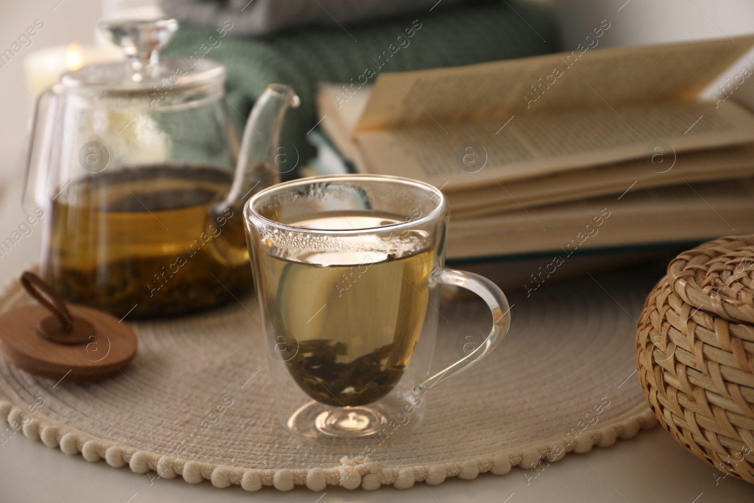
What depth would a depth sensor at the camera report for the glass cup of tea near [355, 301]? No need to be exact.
Around 46 centimetres.

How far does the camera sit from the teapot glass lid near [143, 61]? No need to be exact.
58 centimetres, roughly.

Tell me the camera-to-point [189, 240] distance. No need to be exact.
58 centimetres from the camera.

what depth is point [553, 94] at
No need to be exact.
Estimated at 62 centimetres.

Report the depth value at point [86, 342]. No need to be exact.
Its depth is about 53 centimetres.

